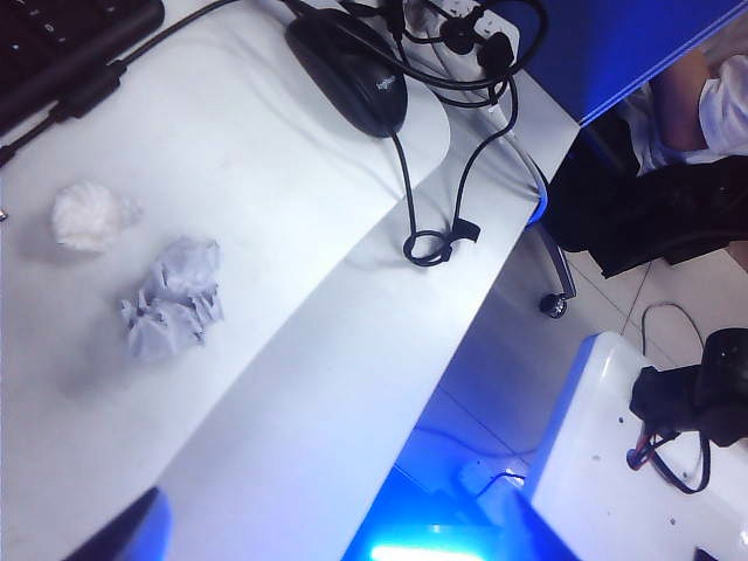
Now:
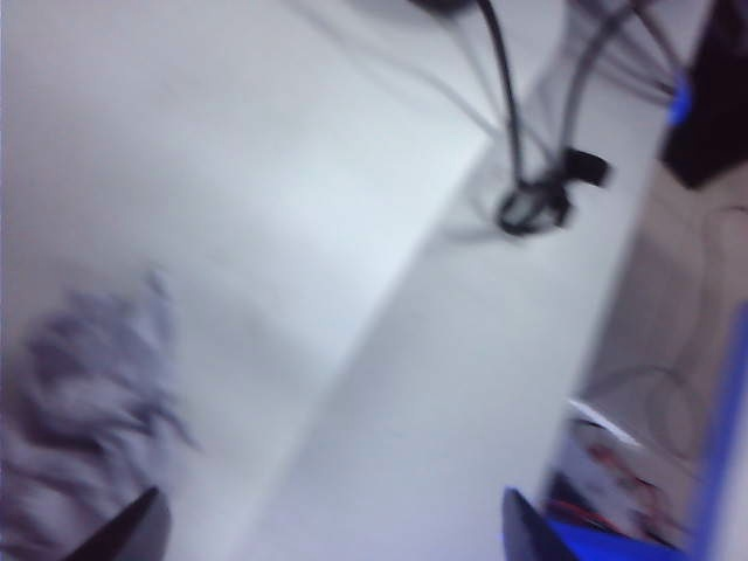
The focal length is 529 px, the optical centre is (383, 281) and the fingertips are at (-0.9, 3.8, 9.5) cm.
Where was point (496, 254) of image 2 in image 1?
[405, 276]
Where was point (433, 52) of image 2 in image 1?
[369, 156]
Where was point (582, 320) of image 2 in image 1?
[460, 325]
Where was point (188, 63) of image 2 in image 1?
[236, 148]
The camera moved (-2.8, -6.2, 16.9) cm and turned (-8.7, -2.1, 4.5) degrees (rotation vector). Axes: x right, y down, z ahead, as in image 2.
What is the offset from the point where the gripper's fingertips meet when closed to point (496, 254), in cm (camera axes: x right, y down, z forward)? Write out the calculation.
Same point in image 1: (405, 276)
Lens distortion: small
With the camera's turn undone = (405, 276) rotated by (8.7, 2.1, -4.5) degrees = (421, 192)
Disparity in x = 421 - 496 = -75 px
Pixels from centre = 421 - 383 = 38 px
Depth = (focal length × move right - pixels from centre × move ahead) / disparity = (529 × (-2.8) - 38 × 16.9) / (-75) = (-1481.2 - 642.2) / (-75) = -2123.4 / (-75) = 28.3 cm
Right of the camera = (x - centre x) × depth / focal length = (496 - 383) × 28.3 / 529 = 6.0 cm
Down from the camera = (y - centre y) × depth / focal length = (254 - 281) × 28.3 / 529 = -1.4 cm
Offset = (right, down, depth) - fingertips = (6.0, -1.4, 28.3) - (-0.9, 3.8, 9.5) = (6.9, -5.2, 18.8) cm
Between the fingers? no
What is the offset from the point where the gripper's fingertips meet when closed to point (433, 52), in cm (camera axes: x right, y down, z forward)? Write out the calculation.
Same point in image 1: (369, 156)
Lens distortion: small
With the camera's turn undone = (369, 156) rotated by (8.7, 2.1, -4.5) degrees = (375, 68)
Disparity in x = 375 - 433 = -58 px
Pixels from centre = 375 - 383 = -8 px
Depth = (focal length × move right - pixels from centre × move ahead) / disparity = (529 × (-2.8) - (-8) × 16.9) / (-58) = (-1481.2 - (-135.2)) / (-58) = -1346 / (-58) = 23.2 cm
Right of the camera = (x - centre x) × depth / focal length = (433 - 383) × 23.2 / 529 = 2.2 cm
Down from the camera = (y - centre y) × depth / focal length = (52 - 281) × 23.2 / 529 = -10.0 cm
Offset = (right, down, depth) - fingertips = (2.2, -10.0, 23.2) - (-0.9, 3.8, 9.5) = (3.1, -13.8, 13.7) cm
Between the fingers? no
